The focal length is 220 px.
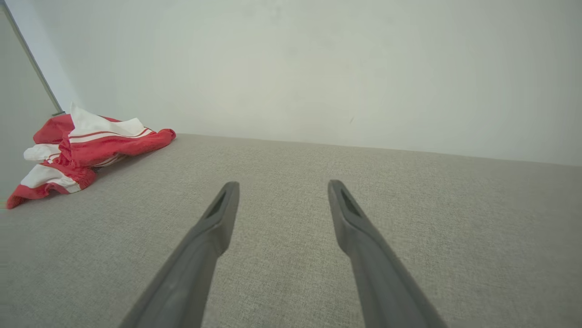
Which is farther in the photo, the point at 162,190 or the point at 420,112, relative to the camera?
the point at 420,112

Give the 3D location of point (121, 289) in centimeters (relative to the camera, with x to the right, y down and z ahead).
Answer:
(-16.0, 10.1, 20.3)

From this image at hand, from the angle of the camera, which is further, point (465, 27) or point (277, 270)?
point (465, 27)

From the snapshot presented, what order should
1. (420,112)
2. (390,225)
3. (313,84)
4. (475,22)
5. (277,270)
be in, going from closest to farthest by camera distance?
(277,270) < (390,225) < (475,22) < (420,112) < (313,84)

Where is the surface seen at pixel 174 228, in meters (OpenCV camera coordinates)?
(-0.135, 0.053, 0.255)

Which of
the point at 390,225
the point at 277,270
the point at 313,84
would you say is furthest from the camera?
the point at 313,84

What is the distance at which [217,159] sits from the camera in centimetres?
39.4

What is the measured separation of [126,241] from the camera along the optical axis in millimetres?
248

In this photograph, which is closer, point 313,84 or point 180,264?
point 180,264

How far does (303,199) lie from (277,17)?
443 mm

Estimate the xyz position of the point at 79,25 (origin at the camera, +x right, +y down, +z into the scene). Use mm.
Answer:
(-710, -522, 691)

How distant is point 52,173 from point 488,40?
30.59 inches

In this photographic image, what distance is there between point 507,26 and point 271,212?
20.11 inches

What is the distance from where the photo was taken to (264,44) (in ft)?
1.718

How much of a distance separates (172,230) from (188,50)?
0.564 meters

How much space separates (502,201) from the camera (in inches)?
9.55

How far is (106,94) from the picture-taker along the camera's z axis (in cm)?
81.0

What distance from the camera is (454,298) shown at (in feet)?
0.540

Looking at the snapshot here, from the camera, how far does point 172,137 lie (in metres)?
0.511

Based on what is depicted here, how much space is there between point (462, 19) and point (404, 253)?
444mm

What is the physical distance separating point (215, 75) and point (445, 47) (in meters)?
0.544

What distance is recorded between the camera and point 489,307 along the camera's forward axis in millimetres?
156

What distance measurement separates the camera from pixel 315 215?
0.249 meters
